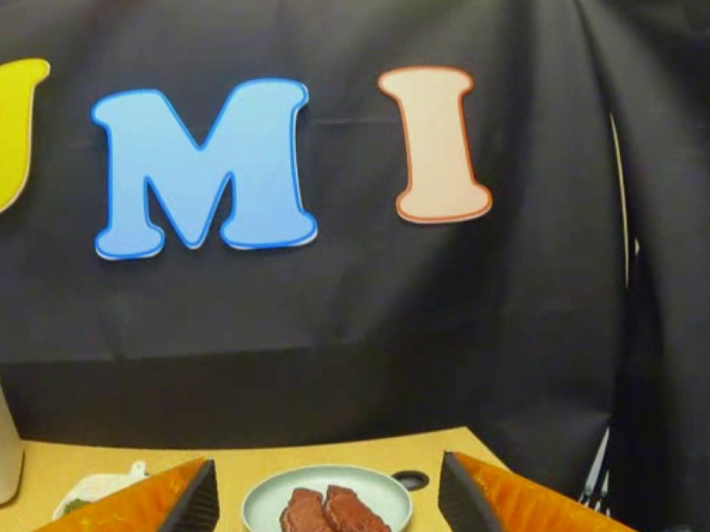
### Is the camera more than 900 mm away from point (189, 317)? Yes or no?
No.

### Distance between point (199, 304) and point (189, 317) please
Report lengths in millimetres.
27

### Checking: how far is point (255, 337) from my camera right now in millimetres?
654

### How far apart, point to point, are point (255, 337) and point (458, 321) in millimetres?
315

### From where this photo was taken, how far away is point (451, 358) in millimetres?
703

